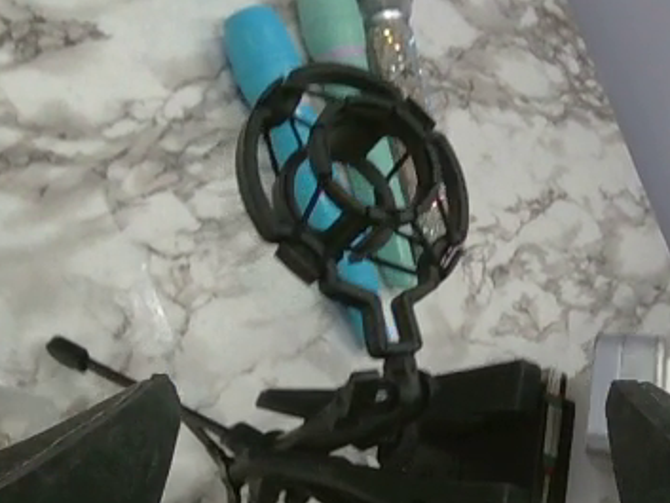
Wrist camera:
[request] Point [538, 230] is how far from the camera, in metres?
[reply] 0.665 m
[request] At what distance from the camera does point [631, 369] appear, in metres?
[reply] 0.241 m
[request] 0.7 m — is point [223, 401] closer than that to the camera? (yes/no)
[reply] yes
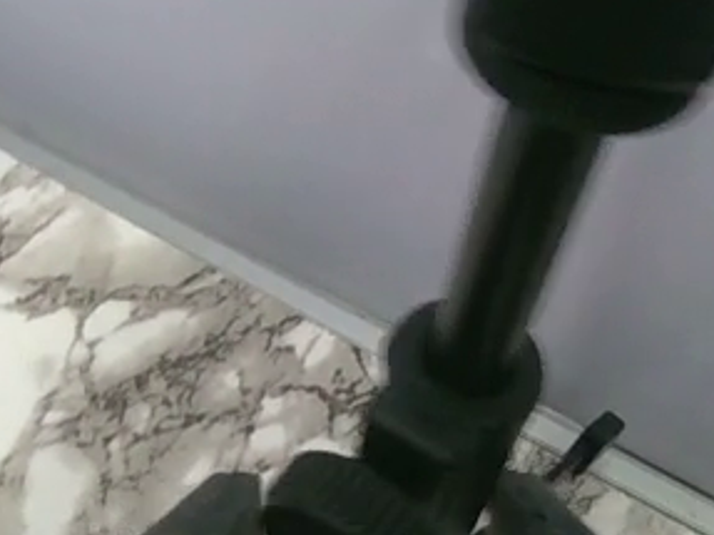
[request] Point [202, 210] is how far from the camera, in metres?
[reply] 0.331 m
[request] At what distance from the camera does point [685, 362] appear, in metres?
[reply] 0.283 m
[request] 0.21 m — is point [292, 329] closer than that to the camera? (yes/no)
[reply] no
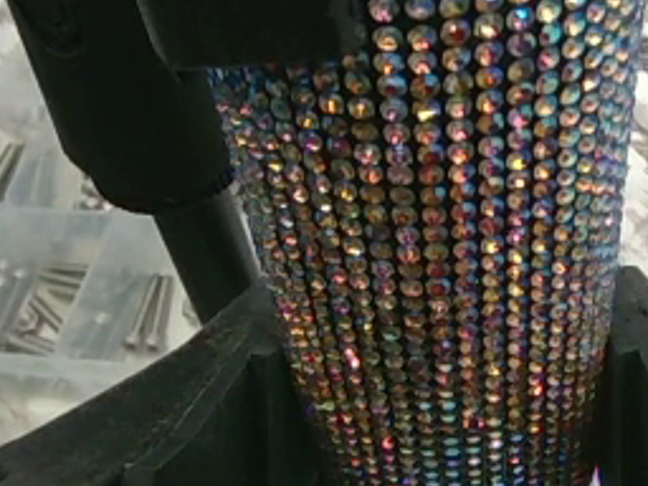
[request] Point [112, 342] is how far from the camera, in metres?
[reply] 0.420 m
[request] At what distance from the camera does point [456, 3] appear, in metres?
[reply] 0.071 m
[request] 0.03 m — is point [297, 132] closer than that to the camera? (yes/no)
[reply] no
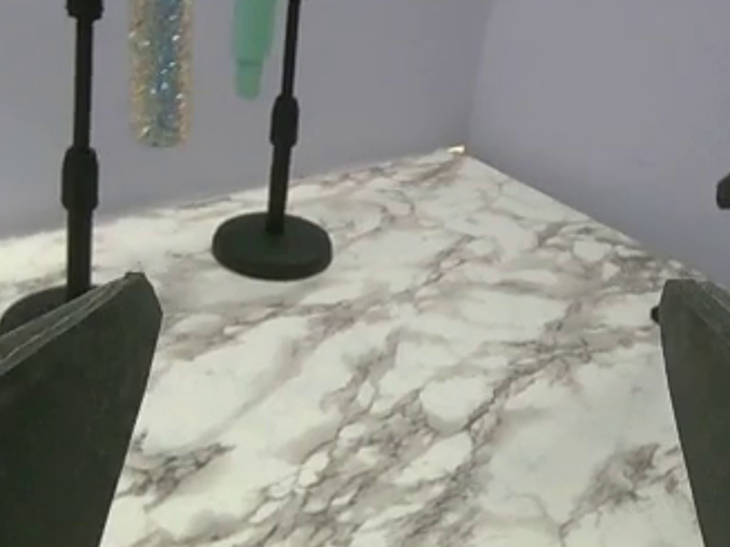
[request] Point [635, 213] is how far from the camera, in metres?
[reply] 0.996 m
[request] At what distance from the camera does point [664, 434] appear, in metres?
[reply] 0.658 m
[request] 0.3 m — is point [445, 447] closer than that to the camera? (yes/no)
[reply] no
